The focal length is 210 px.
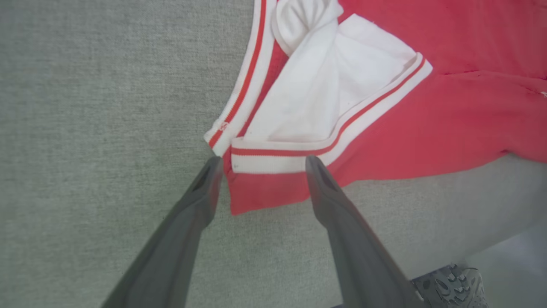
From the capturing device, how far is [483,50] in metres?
0.194

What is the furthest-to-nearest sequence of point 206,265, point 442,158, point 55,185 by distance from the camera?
1. point 442,158
2. point 206,265
3. point 55,185

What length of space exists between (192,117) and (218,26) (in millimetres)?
59

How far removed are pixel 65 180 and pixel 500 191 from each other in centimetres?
38.8

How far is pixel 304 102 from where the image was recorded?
11.9cm

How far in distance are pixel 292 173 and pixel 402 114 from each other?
0.104 metres

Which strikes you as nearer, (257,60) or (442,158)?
(257,60)

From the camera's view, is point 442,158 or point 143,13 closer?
point 143,13

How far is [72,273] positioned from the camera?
0.356ft

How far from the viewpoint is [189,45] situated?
124 mm

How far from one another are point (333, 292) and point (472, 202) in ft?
0.576

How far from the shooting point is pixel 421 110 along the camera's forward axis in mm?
167

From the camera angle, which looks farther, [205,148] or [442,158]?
[442,158]

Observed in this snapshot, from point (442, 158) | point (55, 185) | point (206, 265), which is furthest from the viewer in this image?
point (442, 158)

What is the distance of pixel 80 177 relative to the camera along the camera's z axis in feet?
0.353

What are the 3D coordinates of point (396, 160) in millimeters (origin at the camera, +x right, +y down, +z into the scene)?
(99, 12, 166)

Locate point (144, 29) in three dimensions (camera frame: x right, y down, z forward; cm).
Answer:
(-7.3, -6.6, 11.7)

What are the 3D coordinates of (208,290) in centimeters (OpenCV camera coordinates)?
(-4.2, 9.4, 13.4)

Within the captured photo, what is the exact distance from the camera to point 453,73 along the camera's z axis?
180 mm

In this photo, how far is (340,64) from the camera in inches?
5.12

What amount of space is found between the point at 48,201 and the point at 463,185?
32.2cm

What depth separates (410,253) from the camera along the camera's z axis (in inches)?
7.31

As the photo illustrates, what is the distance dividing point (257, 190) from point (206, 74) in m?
0.077
